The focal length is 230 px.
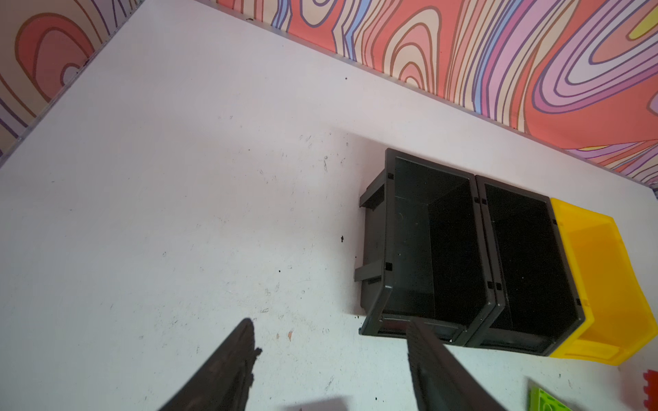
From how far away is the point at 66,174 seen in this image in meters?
0.23

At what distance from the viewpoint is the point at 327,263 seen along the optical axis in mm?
274

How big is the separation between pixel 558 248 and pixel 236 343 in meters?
0.36

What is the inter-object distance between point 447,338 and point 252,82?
396 mm

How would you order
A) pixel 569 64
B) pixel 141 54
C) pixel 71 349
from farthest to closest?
pixel 569 64
pixel 141 54
pixel 71 349

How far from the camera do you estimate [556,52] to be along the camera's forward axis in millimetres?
390

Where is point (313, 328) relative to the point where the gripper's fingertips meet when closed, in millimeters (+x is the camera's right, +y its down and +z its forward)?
(-18, 75, 151)

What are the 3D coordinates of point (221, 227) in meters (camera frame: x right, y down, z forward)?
(-0.122, 0.027, 0.257)

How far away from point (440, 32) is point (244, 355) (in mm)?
494

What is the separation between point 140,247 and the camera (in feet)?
0.75

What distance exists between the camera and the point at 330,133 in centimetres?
34.7

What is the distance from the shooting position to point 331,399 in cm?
22.7

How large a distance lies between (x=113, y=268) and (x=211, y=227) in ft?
0.29

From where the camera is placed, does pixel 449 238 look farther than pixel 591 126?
No

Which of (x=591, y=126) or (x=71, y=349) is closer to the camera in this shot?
(x=71, y=349)

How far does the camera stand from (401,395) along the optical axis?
0.806 ft

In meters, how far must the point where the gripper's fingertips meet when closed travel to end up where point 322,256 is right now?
0.18

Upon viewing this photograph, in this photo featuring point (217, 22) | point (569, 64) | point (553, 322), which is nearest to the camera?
point (553, 322)

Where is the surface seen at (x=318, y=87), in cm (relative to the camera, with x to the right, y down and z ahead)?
(-2.1, -17.3, 37.4)

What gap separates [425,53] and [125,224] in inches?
19.95

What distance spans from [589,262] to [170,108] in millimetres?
597

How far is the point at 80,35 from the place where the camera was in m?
0.31

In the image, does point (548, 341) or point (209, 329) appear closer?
point (209, 329)

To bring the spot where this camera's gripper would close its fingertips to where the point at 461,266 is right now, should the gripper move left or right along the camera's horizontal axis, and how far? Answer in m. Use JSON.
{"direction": "right", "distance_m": 0.146}

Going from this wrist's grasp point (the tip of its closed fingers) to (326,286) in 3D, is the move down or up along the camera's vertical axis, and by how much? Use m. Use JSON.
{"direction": "down", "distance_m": 0.040}

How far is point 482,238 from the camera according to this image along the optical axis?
0.25 metres

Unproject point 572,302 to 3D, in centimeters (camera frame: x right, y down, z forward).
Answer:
(25.7, 10.0, 24.5)
